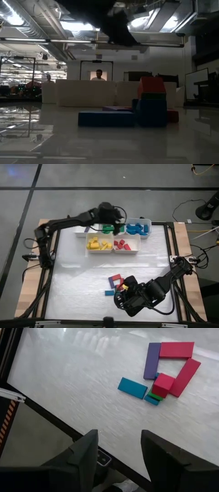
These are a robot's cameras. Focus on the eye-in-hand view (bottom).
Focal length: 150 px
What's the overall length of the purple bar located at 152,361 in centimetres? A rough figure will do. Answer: Approx. 8 cm
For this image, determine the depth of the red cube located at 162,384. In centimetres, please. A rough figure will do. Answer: Approx. 26 cm
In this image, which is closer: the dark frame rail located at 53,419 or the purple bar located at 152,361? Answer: The purple bar
